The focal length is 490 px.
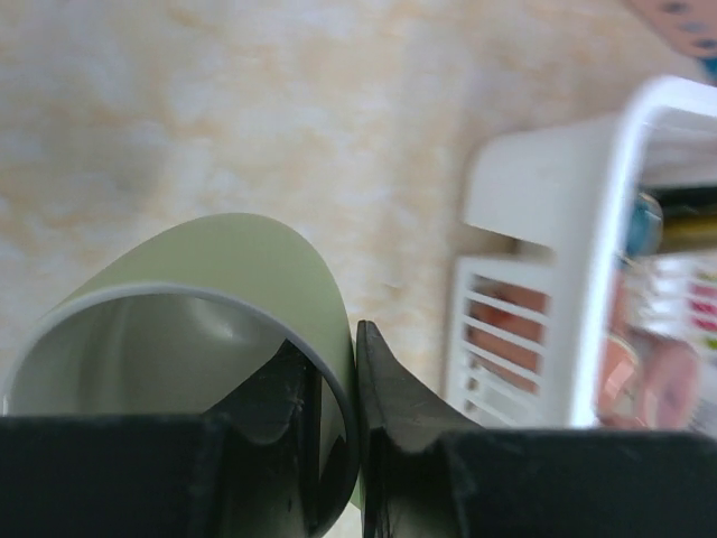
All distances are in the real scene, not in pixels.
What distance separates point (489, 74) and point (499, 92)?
0.74 inches

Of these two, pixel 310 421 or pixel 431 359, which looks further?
pixel 431 359

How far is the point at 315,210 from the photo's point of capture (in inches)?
13.02

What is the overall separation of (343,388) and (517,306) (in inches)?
10.47

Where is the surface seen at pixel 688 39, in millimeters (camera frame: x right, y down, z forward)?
(351, -244, 526)

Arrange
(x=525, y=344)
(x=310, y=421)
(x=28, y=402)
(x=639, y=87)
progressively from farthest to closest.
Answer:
1. (x=639, y=87)
2. (x=525, y=344)
3. (x=28, y=402)
4. (x=310, y=421)

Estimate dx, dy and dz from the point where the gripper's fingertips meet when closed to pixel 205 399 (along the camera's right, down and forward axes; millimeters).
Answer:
(-46, 26, 16)

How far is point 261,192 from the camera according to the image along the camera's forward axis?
30.7 centimetres

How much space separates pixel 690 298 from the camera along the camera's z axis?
0.596 meters

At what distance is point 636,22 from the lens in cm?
50.1

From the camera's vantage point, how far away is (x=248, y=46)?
0.940 ft

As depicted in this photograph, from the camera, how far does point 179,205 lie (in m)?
0.280

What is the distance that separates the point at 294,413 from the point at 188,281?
0.037 metres

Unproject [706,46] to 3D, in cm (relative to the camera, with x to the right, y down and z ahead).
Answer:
(37.6, -24.1, 53.5)

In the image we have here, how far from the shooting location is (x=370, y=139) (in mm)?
346

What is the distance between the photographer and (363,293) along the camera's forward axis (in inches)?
14.35

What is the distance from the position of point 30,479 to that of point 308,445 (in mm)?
64

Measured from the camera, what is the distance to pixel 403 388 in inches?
3.57

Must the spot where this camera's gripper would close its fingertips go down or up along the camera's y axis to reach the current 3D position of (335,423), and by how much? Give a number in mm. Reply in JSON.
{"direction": "down", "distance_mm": 19}

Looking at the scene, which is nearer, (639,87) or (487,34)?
(487,34)

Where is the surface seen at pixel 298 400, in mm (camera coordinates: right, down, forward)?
(-11, 23, 84)

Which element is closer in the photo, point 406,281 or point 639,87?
point 406,281

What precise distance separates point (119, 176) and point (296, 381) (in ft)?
0.712

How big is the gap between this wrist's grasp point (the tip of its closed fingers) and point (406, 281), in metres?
0.242

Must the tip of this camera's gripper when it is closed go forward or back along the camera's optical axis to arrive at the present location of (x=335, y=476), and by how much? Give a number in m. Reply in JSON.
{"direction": "back", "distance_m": 0.035}

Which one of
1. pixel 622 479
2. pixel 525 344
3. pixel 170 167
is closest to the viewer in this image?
pixel 622 479
